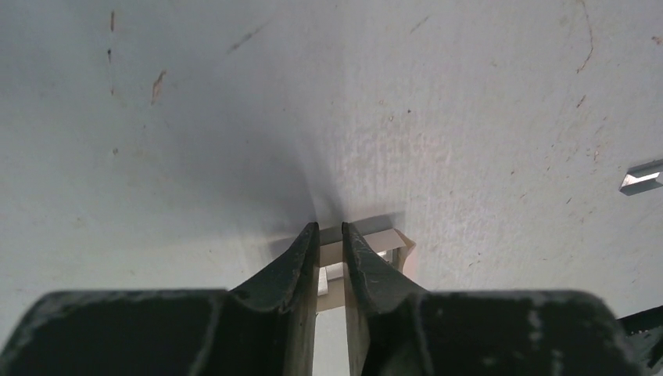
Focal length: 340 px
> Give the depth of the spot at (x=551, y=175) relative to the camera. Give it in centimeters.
Its depth is about 17.4 centimeters.
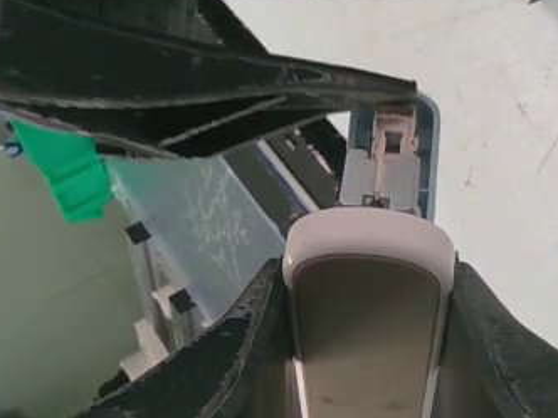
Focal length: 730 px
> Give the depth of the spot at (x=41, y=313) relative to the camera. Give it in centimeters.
Its depth is about 186.2 centimeters.
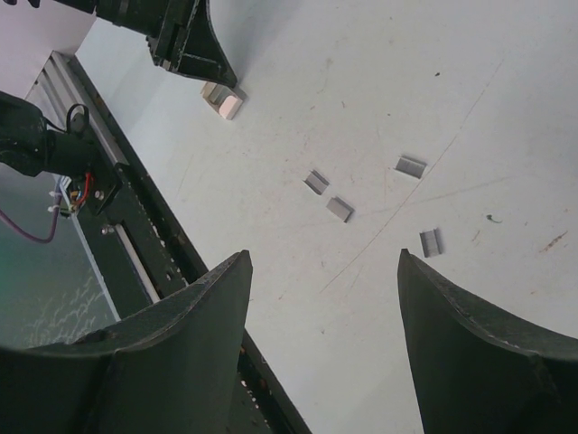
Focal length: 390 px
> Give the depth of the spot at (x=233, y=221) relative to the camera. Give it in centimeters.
Its depth is about 45.8 centimeters.
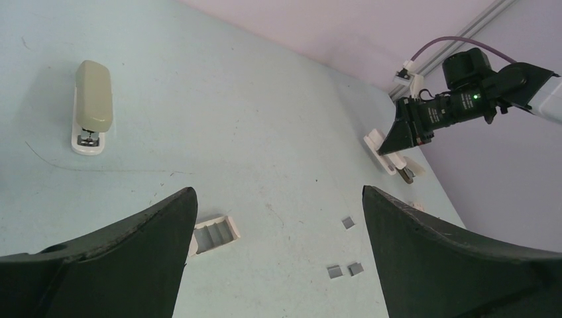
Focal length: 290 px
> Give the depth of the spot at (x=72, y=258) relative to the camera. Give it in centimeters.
Its depth is about 6.3 centimeters.
